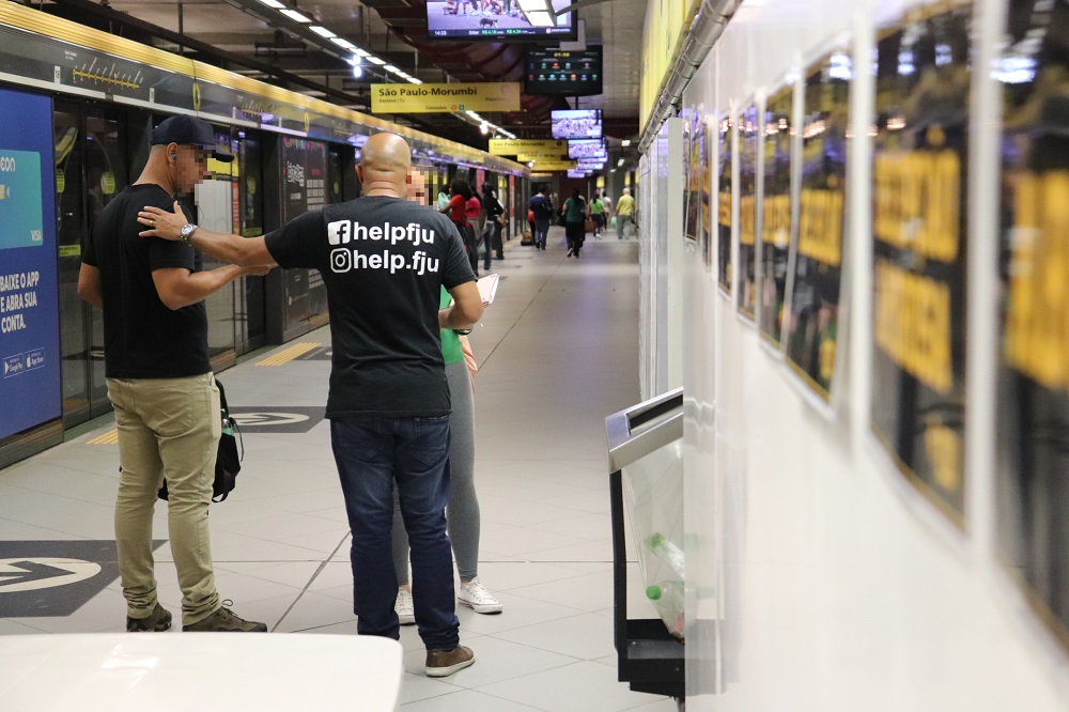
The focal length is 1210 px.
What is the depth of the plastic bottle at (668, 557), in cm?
317.4
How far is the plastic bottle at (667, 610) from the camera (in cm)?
328.5
